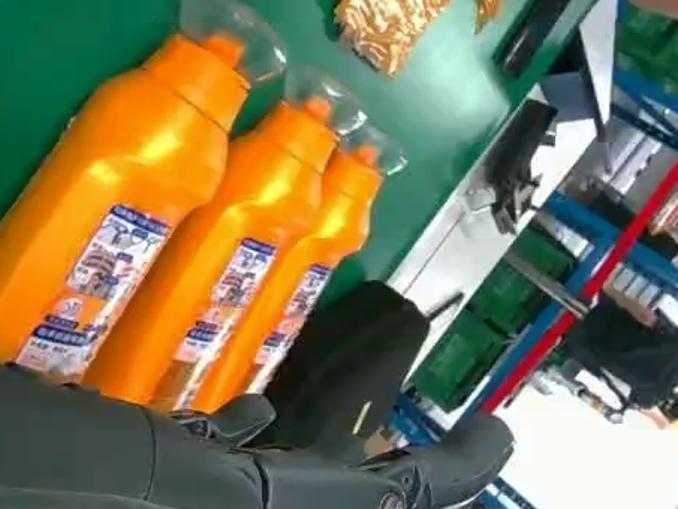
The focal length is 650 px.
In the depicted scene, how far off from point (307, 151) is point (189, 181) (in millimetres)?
113

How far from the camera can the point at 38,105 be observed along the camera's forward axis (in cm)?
30.6

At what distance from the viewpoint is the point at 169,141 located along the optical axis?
0.997 feet

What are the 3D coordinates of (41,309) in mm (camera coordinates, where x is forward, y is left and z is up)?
(306, 140, -26)

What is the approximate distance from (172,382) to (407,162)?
0.329 metres

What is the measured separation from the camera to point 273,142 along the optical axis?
405 mm

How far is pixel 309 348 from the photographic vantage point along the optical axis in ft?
2.238

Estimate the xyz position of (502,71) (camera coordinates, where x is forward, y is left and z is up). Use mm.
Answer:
(668, -167, 187)

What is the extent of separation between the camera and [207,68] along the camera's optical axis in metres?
0.315

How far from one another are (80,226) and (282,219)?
0.137 m

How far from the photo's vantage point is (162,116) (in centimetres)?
30.3

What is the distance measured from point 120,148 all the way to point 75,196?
0.030m

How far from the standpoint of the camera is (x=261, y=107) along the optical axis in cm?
42.2

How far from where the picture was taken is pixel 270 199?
39.8cm

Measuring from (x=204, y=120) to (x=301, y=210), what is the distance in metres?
0.114

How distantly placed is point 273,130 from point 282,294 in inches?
5.18

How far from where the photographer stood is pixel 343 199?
479 millimetres

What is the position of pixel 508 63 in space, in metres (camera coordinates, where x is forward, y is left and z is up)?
(0.667, -0.173, 0.194)
